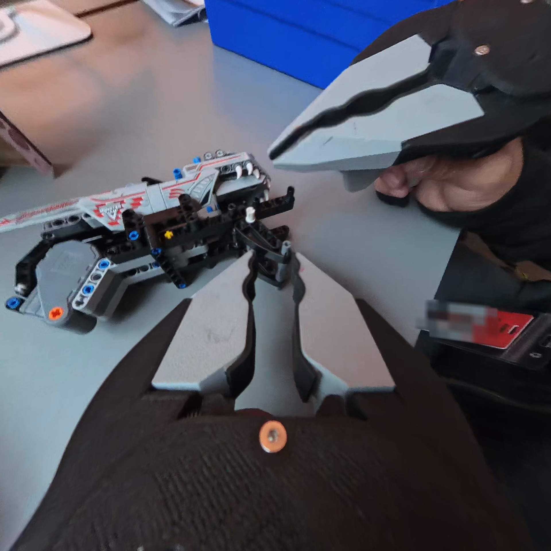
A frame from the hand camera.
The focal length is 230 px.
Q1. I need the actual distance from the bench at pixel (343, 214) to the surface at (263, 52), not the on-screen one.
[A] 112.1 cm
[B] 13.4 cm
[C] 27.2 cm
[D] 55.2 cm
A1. C

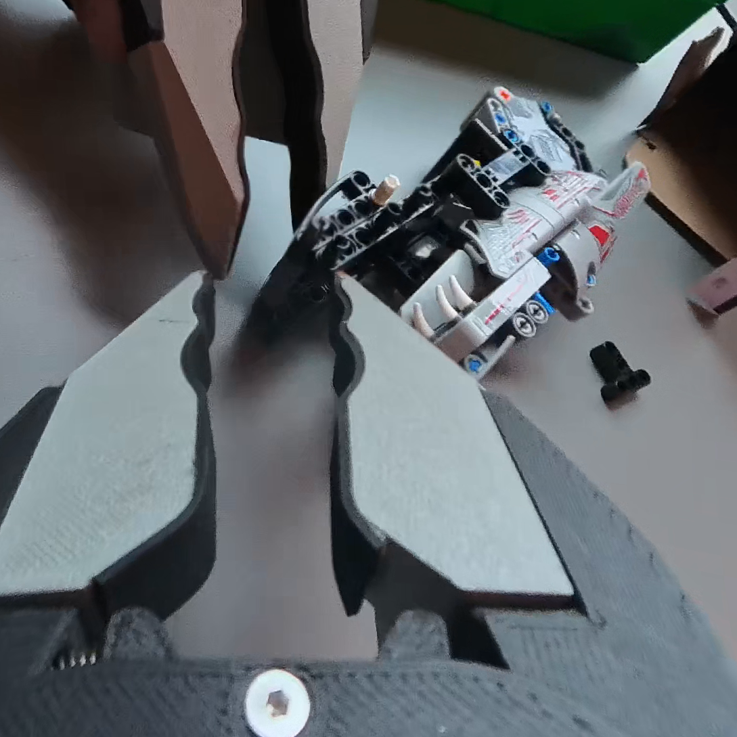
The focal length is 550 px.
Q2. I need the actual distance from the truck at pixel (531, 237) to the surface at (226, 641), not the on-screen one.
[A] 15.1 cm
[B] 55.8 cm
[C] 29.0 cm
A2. A

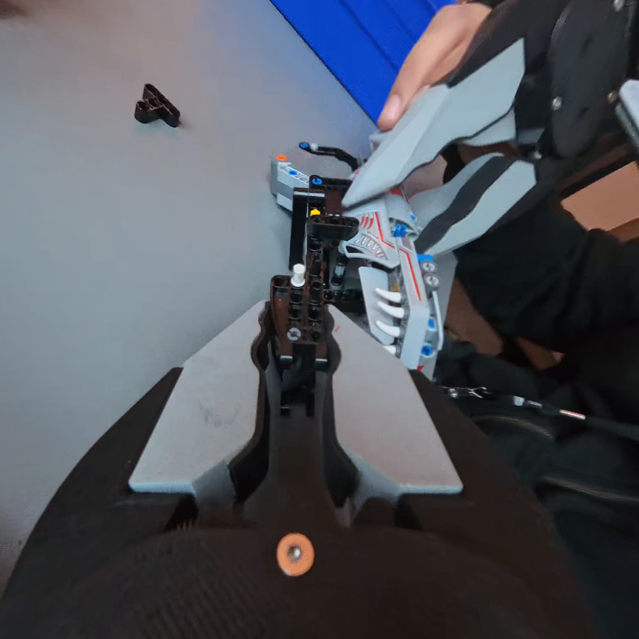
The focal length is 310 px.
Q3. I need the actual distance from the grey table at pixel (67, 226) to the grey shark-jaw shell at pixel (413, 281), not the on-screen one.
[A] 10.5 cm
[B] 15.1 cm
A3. B

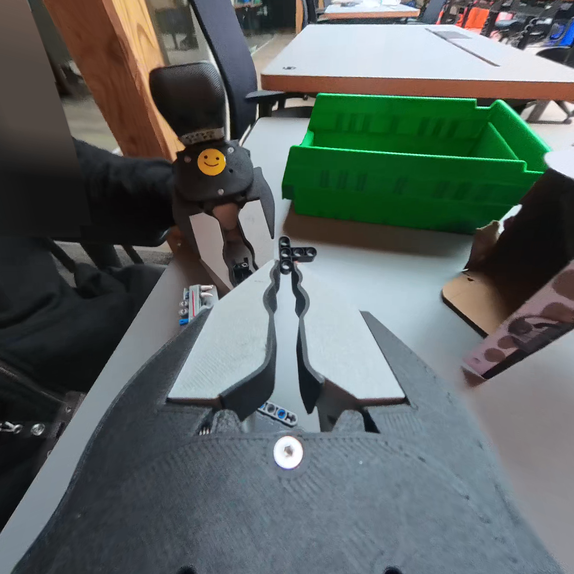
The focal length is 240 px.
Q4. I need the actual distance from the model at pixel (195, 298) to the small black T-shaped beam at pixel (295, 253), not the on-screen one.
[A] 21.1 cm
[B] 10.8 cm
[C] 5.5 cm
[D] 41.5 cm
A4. B

